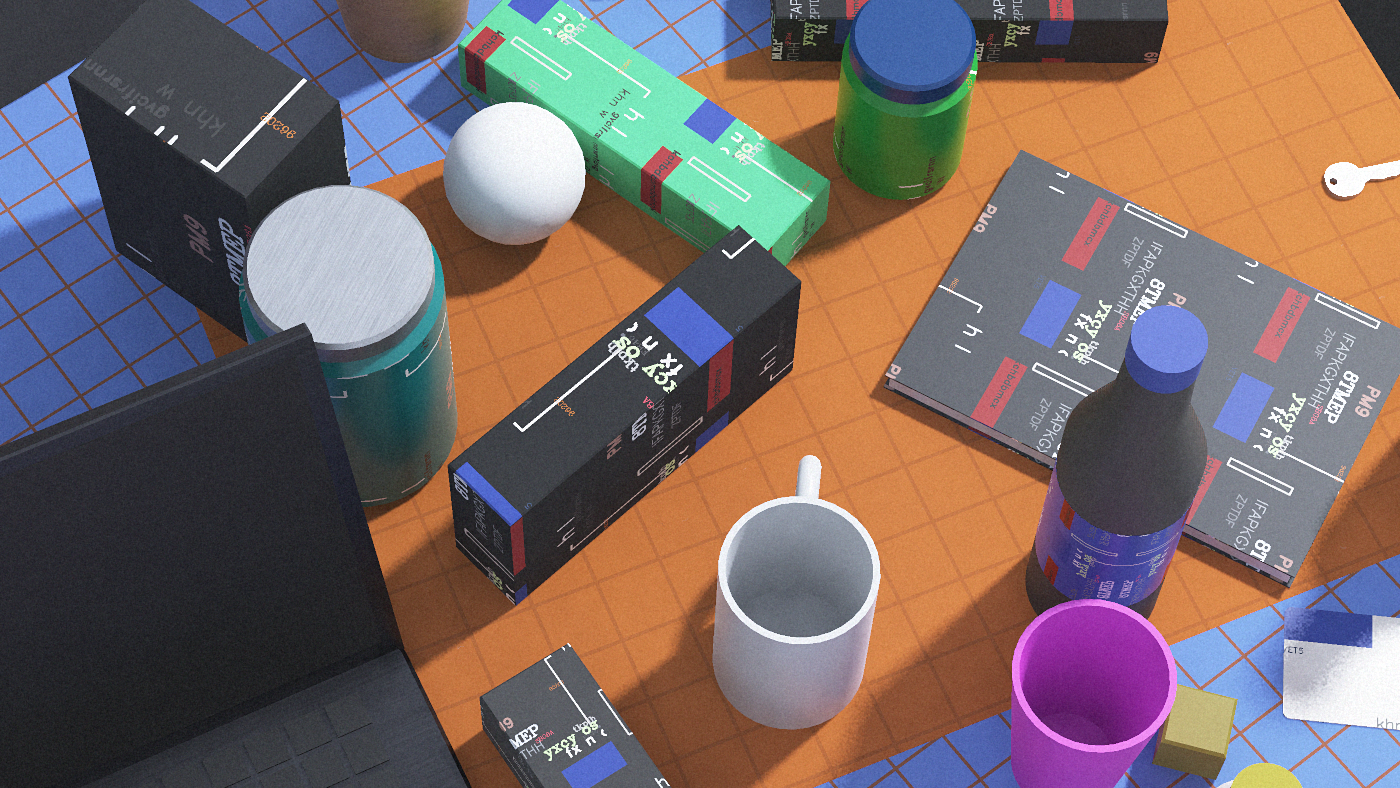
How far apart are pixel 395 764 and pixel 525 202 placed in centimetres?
26.8

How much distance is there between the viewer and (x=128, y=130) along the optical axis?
4.517ft

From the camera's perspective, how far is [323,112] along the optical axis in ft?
4.491

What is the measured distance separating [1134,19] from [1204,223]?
104 mm

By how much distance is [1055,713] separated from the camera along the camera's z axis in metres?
1.406

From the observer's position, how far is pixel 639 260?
4.962 feet

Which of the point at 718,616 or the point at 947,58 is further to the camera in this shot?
the point at 947,58

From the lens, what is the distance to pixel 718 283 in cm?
140.9

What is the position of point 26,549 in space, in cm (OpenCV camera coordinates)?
(-26.9, 6.2, 127.4)

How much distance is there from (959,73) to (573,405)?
0.240 meters

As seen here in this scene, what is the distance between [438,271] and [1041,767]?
0.330 metres

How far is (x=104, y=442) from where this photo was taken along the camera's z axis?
49.50 inches

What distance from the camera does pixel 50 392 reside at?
58.00 inches

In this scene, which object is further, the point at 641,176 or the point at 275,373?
the point at 641,176

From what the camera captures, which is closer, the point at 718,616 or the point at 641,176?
the point at 718,616

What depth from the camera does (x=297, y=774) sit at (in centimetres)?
137.5

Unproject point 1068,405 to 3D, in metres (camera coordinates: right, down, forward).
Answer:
(0.170, 0.005, 1.468)

